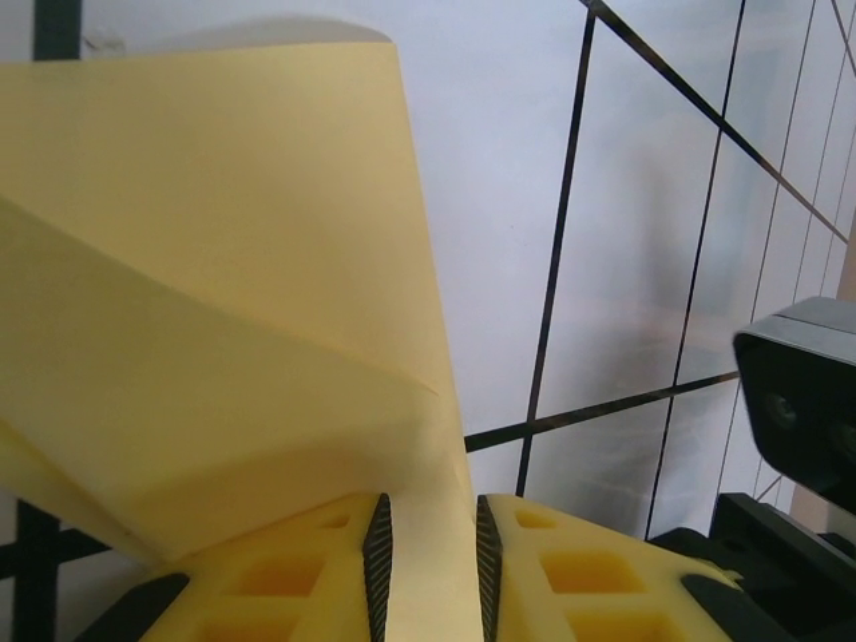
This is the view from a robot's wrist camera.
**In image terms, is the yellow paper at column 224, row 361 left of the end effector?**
yep

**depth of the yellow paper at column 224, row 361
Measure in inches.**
around 2.7 inches

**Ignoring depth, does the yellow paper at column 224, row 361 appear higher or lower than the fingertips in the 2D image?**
higher

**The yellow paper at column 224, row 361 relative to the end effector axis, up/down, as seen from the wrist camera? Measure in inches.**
up by 1.5 inches

